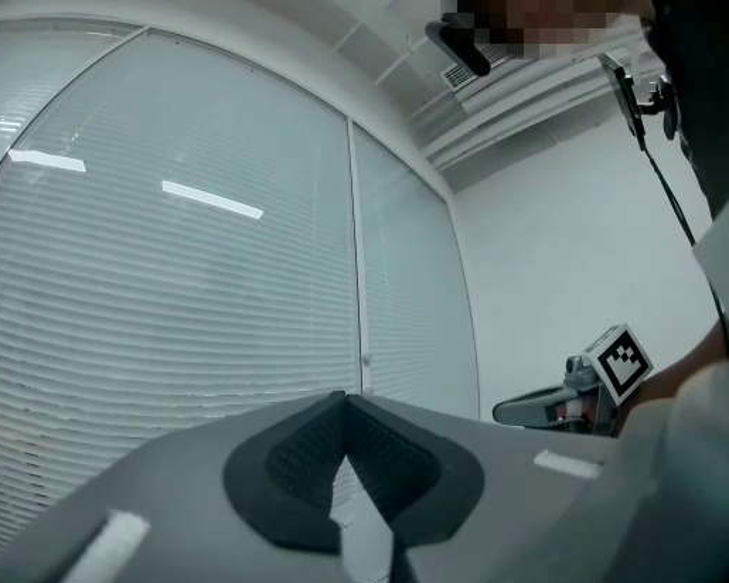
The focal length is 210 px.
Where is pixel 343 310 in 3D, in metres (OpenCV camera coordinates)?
(-0.066, 0.060, 0.666)

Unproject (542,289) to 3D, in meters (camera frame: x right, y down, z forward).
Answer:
(1.263, -0.015, 1.295)

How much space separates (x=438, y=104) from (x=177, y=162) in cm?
230.5

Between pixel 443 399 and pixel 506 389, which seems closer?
pixel 443 399

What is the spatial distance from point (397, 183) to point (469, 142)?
1.075 meters

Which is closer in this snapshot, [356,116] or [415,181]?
[356,116]

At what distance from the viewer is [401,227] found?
104.8 cm

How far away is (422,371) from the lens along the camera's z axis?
87.9 cm

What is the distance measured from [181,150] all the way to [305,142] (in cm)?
47.3

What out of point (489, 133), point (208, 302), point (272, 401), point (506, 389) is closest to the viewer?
point (208, 302)

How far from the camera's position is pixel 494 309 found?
1.478 metres

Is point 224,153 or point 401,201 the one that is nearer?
point 224,153

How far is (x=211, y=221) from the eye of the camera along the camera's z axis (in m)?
0.429

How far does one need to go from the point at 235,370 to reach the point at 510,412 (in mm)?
495

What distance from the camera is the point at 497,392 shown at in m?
1.295

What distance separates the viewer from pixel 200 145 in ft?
1.399

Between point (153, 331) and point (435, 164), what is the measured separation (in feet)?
7.401

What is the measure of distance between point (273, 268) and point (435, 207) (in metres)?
1.390

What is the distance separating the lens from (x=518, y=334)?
1.326 meters

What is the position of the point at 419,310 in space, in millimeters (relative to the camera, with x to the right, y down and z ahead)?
(255, 88, 974)

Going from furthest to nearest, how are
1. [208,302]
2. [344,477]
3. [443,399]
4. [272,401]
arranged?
[443,399]
[344,477]
[272,401]
[208,302]

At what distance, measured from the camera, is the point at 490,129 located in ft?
4.694

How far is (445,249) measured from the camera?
4.636ft
